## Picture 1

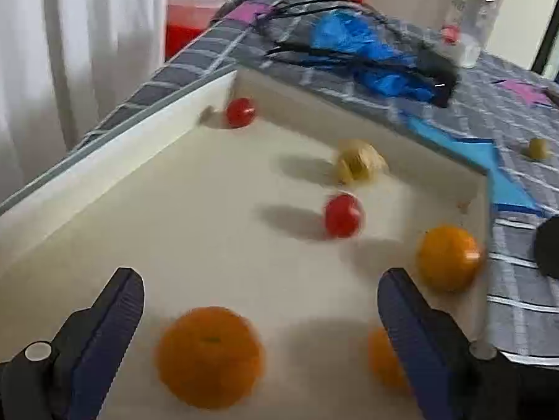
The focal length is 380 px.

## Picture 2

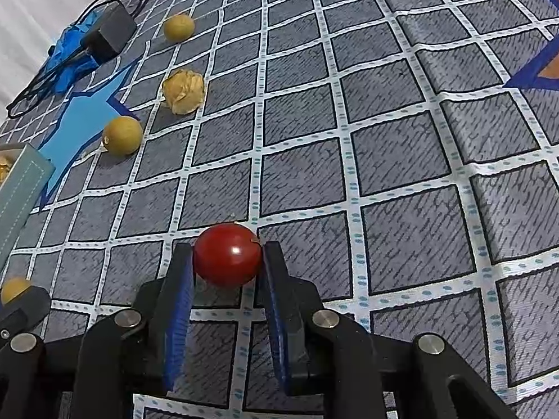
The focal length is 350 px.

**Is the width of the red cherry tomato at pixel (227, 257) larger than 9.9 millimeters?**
yes

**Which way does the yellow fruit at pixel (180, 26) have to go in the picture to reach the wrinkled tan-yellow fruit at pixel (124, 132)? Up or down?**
down

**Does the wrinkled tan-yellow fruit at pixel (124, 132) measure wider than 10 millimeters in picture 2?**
yes

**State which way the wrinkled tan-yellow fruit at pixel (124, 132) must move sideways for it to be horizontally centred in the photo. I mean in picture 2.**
right

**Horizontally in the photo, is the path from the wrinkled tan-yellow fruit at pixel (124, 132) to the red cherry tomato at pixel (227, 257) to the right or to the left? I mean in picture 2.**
right

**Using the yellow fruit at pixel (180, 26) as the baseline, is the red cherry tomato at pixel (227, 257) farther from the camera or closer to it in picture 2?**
closer

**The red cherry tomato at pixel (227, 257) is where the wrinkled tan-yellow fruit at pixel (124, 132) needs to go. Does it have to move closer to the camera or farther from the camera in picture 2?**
closer

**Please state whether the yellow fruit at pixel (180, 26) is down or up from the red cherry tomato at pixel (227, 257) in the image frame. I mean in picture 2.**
up

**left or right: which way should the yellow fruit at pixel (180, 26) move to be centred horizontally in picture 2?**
right

